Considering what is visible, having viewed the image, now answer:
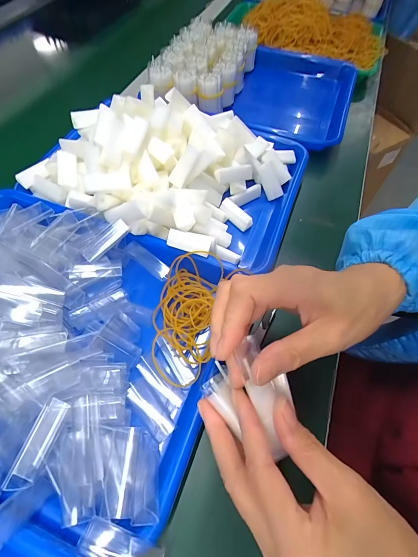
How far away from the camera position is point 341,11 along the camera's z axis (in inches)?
26.40

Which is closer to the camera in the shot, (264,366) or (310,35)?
(264,366)

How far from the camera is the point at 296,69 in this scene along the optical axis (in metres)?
0.557

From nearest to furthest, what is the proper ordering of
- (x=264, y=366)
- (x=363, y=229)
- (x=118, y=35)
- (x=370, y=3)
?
(x=264, y=366) < (x=363, y=229) < (x=370, y=3) < (x=118, y=35)

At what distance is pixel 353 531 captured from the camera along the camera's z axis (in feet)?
0.511

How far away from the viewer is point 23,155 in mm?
1665

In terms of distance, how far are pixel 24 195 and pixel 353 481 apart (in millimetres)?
416

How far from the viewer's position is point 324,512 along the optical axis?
16.2cm

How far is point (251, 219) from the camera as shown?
351 mm

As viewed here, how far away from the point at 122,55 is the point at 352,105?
101.1 centimetres

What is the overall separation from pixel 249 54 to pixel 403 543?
66.2 cm

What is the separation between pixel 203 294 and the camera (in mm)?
304

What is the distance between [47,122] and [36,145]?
198 mm

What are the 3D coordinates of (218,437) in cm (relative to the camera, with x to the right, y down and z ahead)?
(0.6, 10.8, 19.7)

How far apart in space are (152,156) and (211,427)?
10.83 inches

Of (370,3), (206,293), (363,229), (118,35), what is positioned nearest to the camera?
(363,229)

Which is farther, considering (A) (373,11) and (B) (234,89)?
(A) (373,11)

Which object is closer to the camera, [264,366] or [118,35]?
[264,366]

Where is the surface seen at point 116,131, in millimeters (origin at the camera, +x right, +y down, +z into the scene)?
(-97, -154, 304)

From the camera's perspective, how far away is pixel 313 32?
0.575 metres

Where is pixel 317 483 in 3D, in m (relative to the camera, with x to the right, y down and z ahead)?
(0.063, 0.120, 0.170)

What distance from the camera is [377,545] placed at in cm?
15.5

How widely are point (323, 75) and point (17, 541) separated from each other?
0.739 metres
